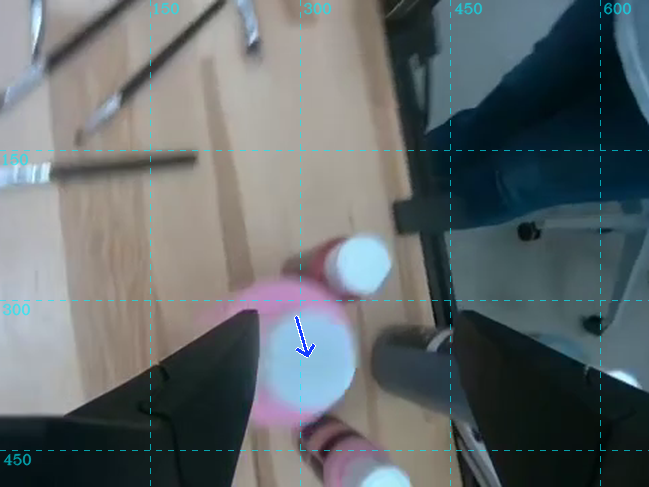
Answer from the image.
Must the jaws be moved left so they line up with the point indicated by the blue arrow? Yes.
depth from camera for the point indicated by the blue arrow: 4.8in.
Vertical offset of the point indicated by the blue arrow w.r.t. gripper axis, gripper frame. 0.6in down.
